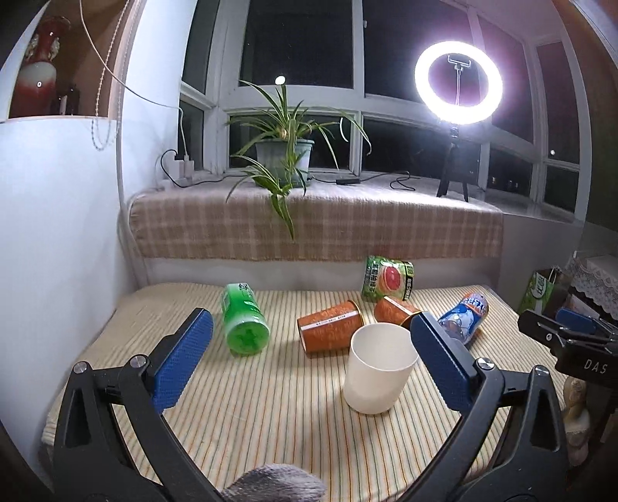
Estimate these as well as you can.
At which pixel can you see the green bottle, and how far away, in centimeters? (243, 319), 29.8 cm
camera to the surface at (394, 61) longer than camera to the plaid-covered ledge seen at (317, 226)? yes
